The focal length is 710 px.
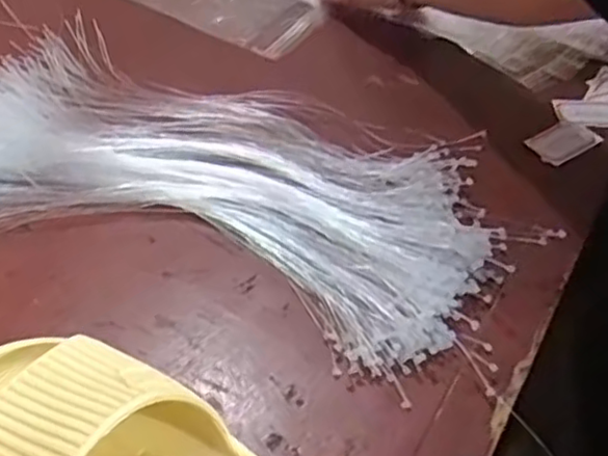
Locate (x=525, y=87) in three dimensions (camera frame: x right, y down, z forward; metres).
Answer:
(0.185, -0.119, 0.624)

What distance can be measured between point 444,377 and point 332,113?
231 mm

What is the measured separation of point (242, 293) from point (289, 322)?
0.04 meters

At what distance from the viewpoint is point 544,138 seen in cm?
57.3

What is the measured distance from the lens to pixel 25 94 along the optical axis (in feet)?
1.91

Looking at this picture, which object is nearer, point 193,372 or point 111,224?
point 193,372

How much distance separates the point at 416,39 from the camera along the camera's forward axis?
675 mm

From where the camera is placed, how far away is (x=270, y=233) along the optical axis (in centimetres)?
48.9

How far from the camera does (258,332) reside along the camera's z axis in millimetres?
442

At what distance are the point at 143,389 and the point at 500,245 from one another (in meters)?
0.27

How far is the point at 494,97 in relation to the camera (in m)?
0.64

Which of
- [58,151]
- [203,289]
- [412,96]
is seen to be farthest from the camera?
[412,96]

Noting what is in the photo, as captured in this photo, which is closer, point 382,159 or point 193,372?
point 193,372

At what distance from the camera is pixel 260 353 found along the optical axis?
1.419 feet

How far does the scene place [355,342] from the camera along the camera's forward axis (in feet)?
1.42

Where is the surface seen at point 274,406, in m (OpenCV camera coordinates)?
(-0.017, 0.101, 0.408)

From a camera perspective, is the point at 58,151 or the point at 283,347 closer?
the point at 283,347

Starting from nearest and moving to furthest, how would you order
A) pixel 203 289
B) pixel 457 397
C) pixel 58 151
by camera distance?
pixel 457 397, pixel 203 289, pixel 58 151

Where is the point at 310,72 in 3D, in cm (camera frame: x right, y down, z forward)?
(0.5, -13.7, 62.9)

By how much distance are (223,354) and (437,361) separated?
12.5 cm

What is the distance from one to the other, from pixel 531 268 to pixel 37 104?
0.40 m

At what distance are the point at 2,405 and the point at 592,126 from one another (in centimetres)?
48.0

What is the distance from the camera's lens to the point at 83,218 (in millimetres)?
490
